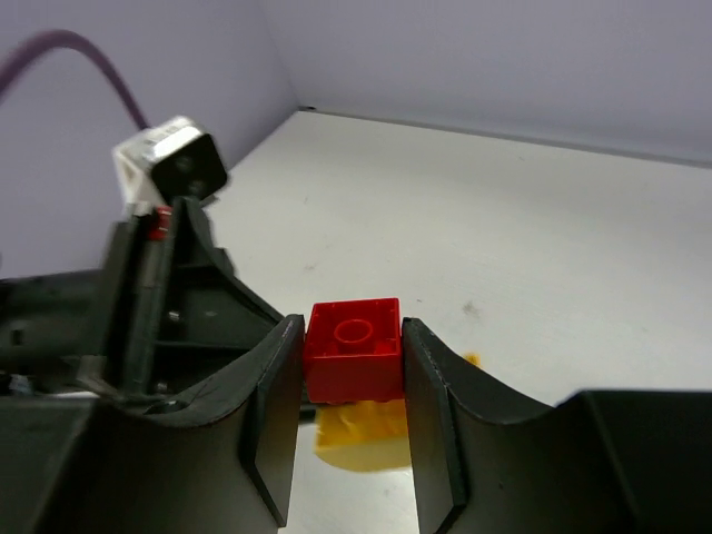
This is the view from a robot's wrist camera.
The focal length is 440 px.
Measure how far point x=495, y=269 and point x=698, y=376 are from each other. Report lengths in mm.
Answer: Around 180 mm.
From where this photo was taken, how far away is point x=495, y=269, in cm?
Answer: Around 43.7 cm.
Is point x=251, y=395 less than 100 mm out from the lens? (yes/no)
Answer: Yes.
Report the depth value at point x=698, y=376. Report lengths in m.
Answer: Around 0.319 m.
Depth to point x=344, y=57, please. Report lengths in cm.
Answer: Around 69.1 cm.
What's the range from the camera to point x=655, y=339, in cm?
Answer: Around 34.5 cm.
